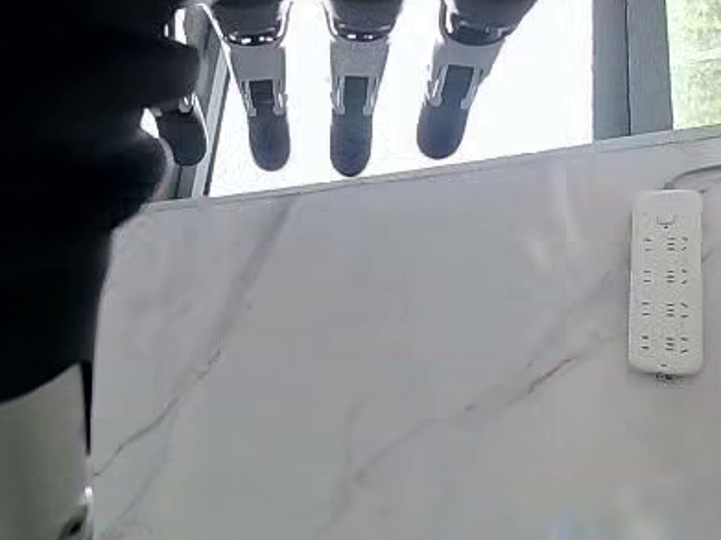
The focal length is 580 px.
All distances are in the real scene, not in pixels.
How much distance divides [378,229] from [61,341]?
87.9 centimetres

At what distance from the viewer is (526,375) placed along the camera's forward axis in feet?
2.599

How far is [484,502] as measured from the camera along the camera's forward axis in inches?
30.63

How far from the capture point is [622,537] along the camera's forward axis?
0.710m

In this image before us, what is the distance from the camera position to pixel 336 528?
2.786 feet

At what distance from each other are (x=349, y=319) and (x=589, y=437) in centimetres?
36.1

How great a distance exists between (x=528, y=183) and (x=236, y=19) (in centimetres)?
76.9

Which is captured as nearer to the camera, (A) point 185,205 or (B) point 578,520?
(B) point 578,520

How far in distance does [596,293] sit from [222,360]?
605 mm

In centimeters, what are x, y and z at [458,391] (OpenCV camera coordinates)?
(13.2, 16.7, 82.5)

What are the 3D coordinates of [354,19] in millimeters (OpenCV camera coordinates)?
(-1, -58, 132)

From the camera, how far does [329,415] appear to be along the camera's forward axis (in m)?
0.896

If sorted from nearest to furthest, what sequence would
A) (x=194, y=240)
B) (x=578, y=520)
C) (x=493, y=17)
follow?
1. (x=493, y=17)
2. (x=578, y=520)
3. (x=194, y=240)

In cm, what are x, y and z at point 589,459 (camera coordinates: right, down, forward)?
(27.0, 22.6, 74.1)

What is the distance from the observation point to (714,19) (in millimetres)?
1104

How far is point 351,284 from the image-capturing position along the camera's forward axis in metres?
0.934

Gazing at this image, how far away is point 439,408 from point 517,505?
148 mm

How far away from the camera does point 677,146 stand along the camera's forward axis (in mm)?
780

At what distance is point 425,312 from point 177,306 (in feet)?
1.632

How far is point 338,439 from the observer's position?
880mm

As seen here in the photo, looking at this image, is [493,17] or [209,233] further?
[209,233]

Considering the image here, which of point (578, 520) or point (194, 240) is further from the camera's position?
point (194, 240)

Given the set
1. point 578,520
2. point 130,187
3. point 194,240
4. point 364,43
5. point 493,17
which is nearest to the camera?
point 130,187
